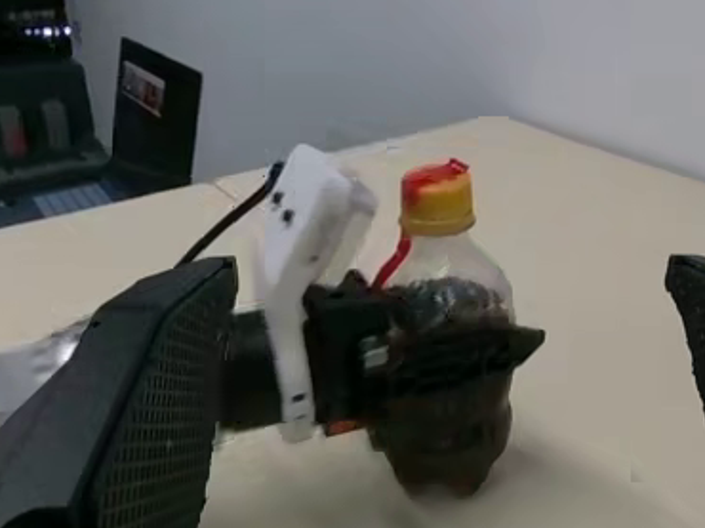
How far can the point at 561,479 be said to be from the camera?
0.381 m

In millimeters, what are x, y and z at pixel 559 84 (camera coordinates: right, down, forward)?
(236, -205, 840)

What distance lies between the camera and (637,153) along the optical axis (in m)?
0.787

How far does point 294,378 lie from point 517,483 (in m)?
0.151

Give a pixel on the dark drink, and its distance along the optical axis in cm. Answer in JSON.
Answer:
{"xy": [448, 441], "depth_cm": 33.2}

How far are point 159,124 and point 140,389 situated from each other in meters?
0.938

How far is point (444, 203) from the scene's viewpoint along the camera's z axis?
32.6 centimetres

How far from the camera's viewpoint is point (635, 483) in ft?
1.239

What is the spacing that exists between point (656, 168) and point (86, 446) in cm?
79.3

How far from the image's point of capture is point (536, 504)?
368 millimetres

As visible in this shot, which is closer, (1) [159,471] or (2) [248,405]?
(1) [159,471]

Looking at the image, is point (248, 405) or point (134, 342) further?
point (248, 405)

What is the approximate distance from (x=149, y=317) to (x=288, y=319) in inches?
8.24

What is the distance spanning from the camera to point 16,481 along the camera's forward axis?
0.199 feet

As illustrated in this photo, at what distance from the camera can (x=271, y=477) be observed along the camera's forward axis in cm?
38.6

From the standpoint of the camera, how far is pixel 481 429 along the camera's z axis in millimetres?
336

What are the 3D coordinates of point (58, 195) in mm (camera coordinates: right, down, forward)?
(-408, -95, 1041)
